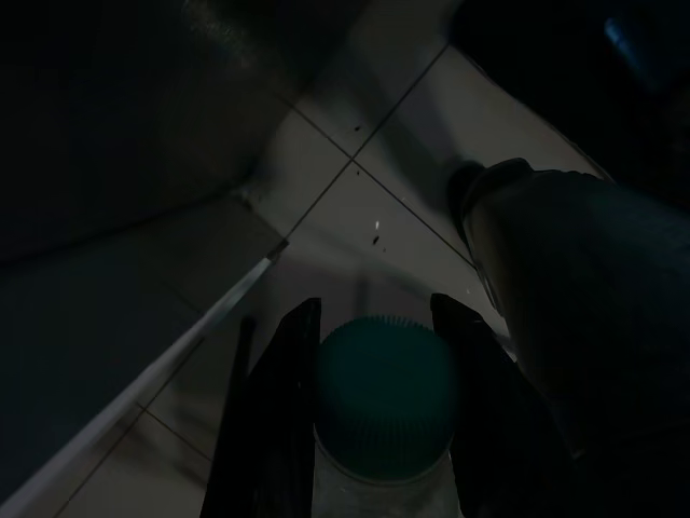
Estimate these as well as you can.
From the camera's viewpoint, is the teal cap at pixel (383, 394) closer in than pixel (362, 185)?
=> Yes.
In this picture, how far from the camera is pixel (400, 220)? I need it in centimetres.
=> 63.3
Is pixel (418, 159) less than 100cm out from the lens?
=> Yes.
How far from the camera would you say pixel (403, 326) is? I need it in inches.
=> 3.4
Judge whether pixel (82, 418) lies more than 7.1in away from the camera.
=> Yes.
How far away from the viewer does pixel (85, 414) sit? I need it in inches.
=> 9.7
